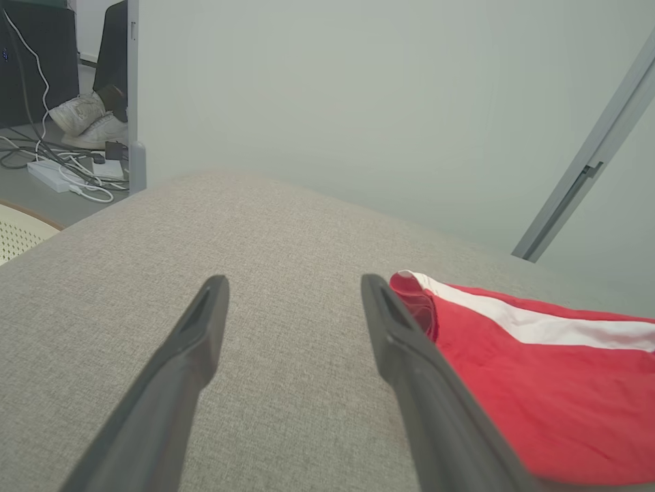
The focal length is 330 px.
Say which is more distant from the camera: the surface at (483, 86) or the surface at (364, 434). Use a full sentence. In terms of distance to the camera, between the surface at (483, 86) and the surface at (364, 434) the larger belongs to the surface at (483, 86).
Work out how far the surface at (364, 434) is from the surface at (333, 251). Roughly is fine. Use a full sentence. A straight line from the surface at (364, 434) to the surface at (333, 251) would be 19 cm long.
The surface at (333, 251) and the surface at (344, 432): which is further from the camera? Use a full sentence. Measured from the camera, the farther of the surface at (333, 251) and the surface at (344, 432) is the surface at (333, 251).
